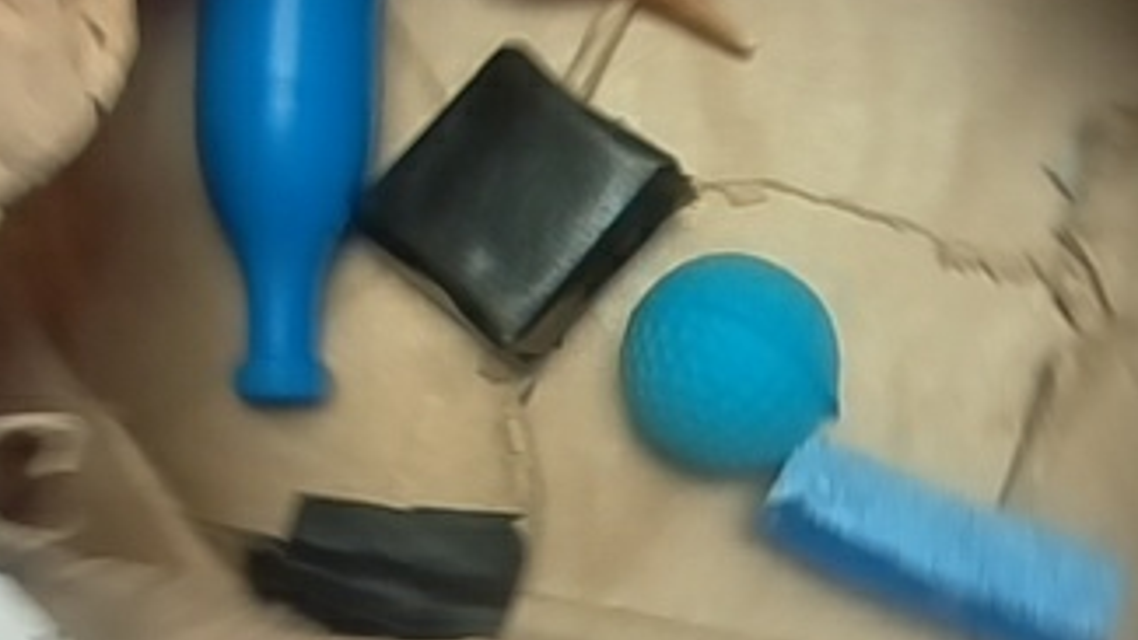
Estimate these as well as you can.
After spinning the image a half circle, would the blue sponge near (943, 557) lie left or right of centre?
A: right B: left
B
If a sideways scanning beam hits the blue sponge after the round teal ball, is it travelling toward the left or right?
A: right B: left
A
Sliding a ruler held flat across the picture from its bottom edge upward, which of the blue sponge or the round teal ball does the ruler reach first?
A: the round teal ball B: the blue sponge
B
